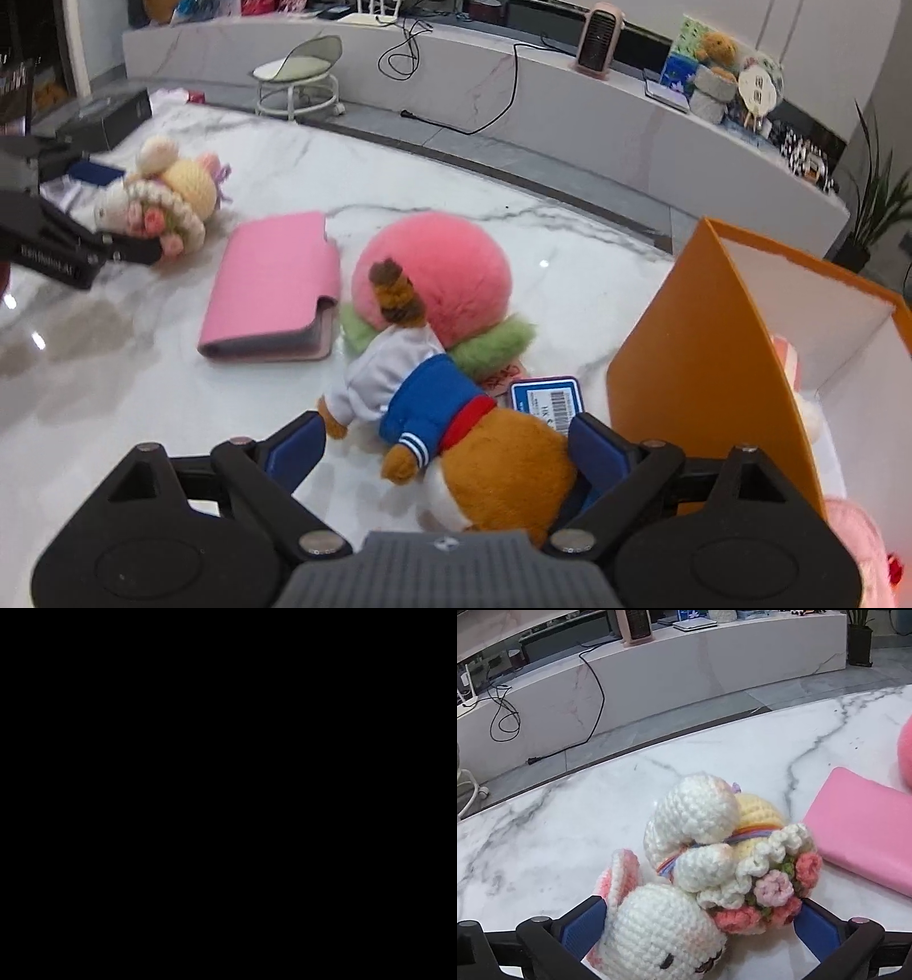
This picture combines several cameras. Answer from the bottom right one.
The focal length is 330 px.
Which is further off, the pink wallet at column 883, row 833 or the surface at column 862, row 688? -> surface at column 862, row 688
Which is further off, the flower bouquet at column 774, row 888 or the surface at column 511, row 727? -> surface at column 511, row 727
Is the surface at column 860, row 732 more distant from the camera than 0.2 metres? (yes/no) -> Yes.
